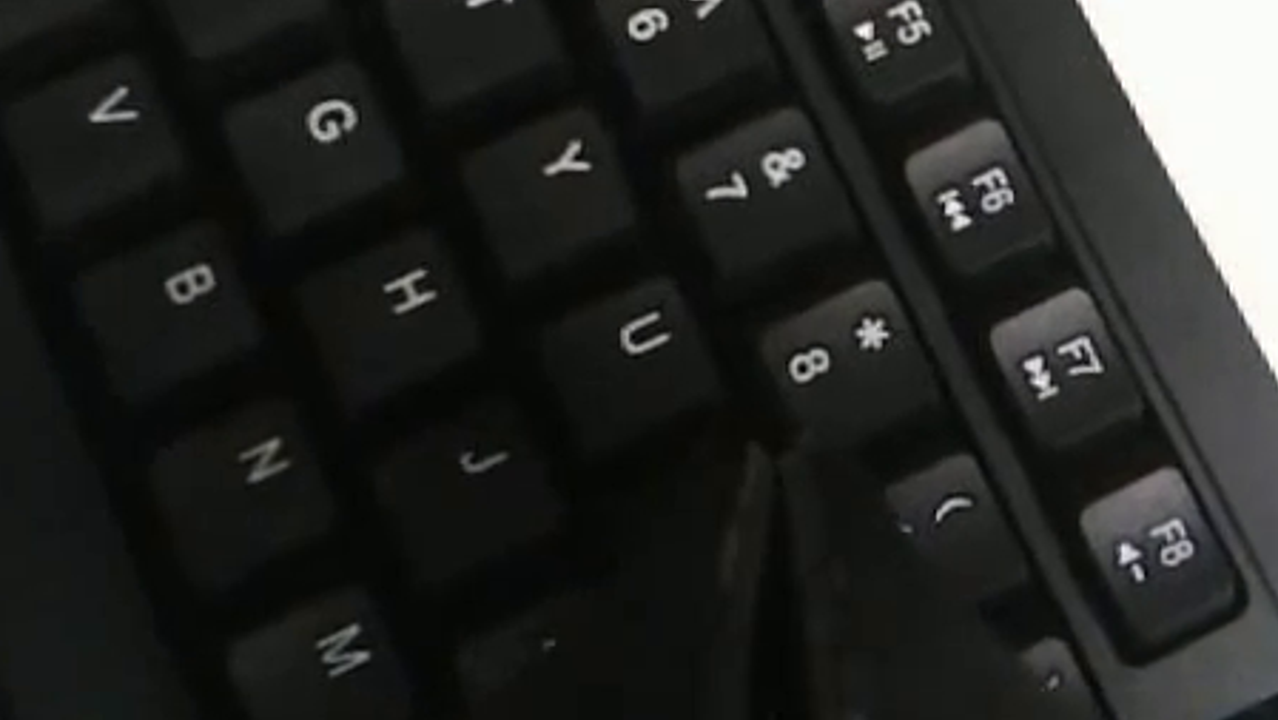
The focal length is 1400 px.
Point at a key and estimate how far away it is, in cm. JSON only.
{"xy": [169, 311], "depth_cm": 13.6}
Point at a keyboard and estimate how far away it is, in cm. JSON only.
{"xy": [471, 69], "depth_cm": 14.0}
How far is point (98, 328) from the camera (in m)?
0.135
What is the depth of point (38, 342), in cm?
13.6
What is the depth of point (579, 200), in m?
0.138
